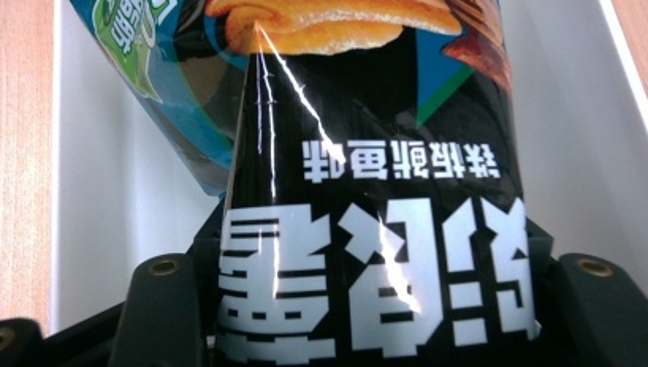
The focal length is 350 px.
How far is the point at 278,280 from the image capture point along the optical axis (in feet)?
0.200

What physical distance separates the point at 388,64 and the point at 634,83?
10.7cm

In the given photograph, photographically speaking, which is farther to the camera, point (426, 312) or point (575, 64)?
point (575, 64)

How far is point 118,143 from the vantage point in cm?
15.9

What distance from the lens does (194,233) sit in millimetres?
161

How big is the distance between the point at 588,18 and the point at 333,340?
0.147 m

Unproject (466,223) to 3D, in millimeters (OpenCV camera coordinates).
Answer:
(26, 7, 63)

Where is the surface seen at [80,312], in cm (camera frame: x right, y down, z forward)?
(-9.1, 4.8, 12.9)

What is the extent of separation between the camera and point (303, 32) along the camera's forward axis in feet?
0.205

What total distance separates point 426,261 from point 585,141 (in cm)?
11.2

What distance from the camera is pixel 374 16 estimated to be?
0.065 meters

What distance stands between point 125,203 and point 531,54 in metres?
0.194

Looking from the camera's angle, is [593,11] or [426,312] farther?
[593,11]

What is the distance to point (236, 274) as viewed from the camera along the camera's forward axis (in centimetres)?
6.4

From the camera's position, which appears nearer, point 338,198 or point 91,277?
point 338,198

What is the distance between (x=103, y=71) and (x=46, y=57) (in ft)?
0.114

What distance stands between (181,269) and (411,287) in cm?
4.7

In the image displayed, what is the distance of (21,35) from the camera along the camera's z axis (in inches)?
6.58

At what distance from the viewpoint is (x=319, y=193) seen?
61 mm

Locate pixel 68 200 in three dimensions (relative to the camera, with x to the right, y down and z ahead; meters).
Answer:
(-0.098, 0.006, 0.132)

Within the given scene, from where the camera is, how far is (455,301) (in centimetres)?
6.2
